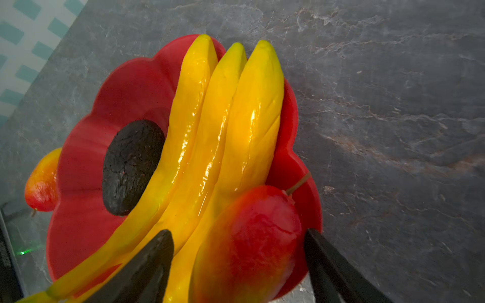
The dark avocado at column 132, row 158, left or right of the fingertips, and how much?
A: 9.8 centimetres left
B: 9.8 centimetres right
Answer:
A
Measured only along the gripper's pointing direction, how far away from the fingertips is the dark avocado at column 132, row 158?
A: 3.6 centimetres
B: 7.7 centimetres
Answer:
B
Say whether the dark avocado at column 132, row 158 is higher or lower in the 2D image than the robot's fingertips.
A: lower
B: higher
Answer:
B
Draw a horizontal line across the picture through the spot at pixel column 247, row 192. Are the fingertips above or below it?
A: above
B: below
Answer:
B
